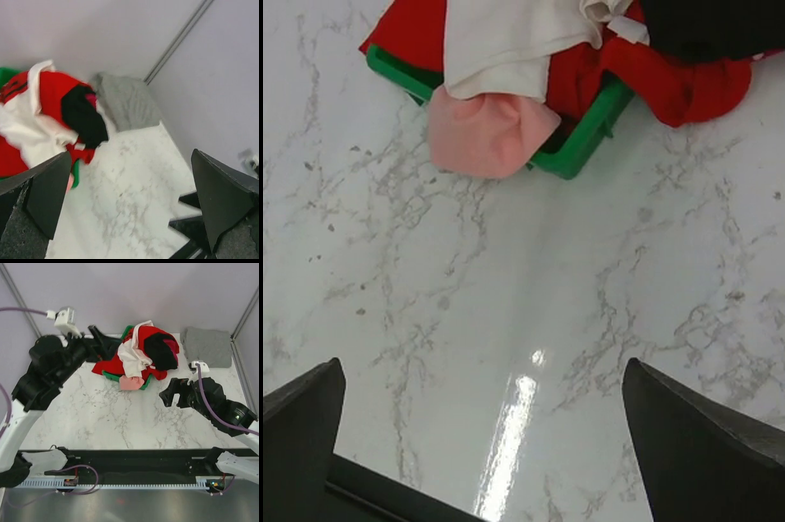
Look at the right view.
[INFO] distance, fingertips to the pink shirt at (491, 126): 29 centimeters.
